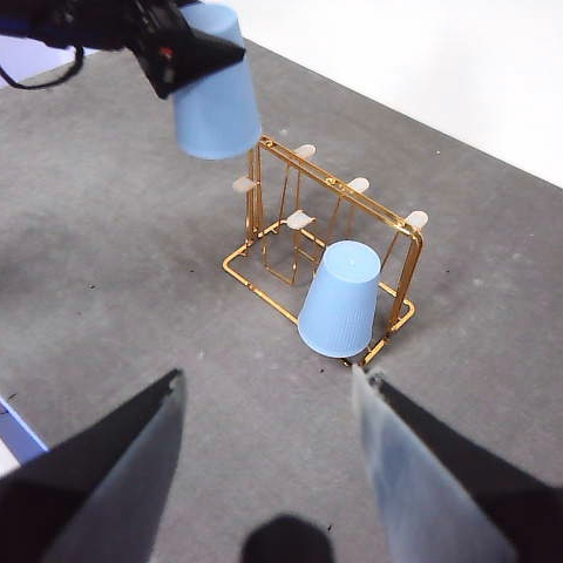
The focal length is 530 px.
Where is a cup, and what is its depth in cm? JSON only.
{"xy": [337, 316], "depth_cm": 51.8}
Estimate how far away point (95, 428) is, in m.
0.095
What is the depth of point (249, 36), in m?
1.075
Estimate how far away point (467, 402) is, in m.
0.578
